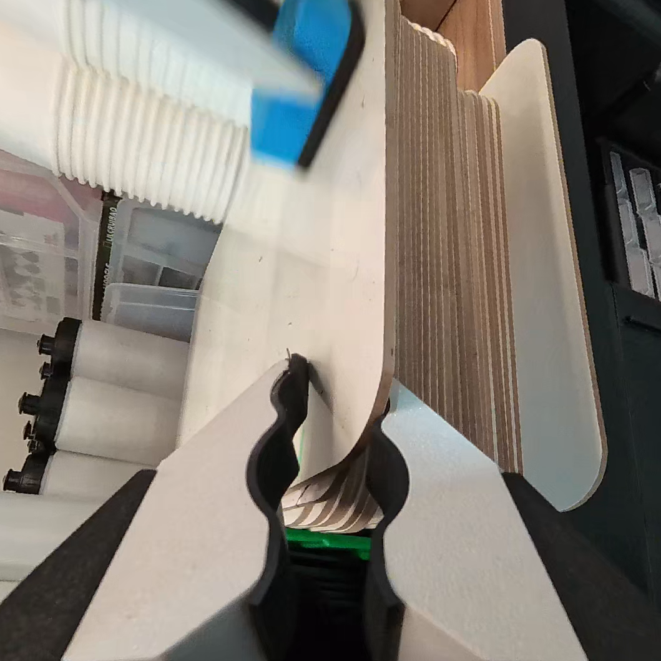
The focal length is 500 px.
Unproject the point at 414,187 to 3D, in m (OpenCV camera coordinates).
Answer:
(0.032, -0.052, 0.209)

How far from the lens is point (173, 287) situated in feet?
1.71

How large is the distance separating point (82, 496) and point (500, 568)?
1.527 ft

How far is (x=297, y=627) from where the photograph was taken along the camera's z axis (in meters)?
0.17

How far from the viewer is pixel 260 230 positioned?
0.855ft

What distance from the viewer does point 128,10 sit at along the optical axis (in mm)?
150

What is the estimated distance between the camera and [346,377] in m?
0.12

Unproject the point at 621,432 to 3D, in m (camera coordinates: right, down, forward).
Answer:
(0.148, 0.054, 0.251)

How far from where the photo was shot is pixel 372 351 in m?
0.11

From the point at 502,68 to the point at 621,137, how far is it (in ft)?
1.16

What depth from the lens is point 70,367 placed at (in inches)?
19.56

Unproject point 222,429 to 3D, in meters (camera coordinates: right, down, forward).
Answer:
(-0.023, 0.022, 0.104)

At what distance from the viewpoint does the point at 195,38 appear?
0.522 feet

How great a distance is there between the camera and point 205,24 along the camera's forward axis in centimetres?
15.7
